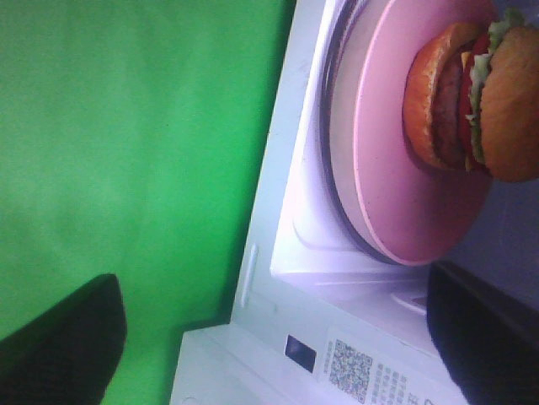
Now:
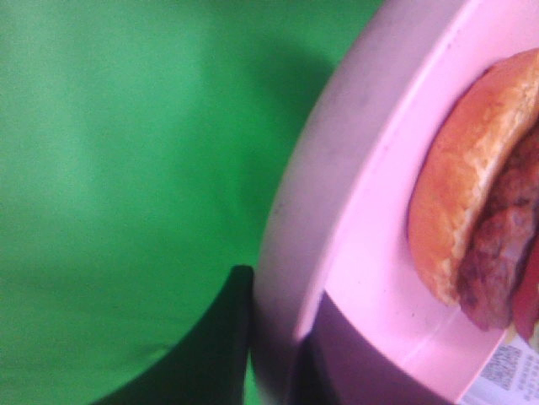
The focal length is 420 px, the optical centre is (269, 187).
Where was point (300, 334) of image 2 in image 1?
moved
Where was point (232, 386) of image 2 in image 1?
on the gripper
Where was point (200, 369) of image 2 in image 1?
on the gripper
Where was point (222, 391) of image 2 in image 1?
on the gripper
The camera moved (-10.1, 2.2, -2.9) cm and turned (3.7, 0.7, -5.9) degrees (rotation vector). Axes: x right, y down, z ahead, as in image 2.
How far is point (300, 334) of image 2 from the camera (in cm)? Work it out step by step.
In image 1: it moved, so can't triangulate
Depth ≈ 8.6 cm
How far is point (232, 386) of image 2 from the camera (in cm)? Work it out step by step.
In image 1: it moves with the camera, so can't triangulate
Depth ≈ 6.4 cm
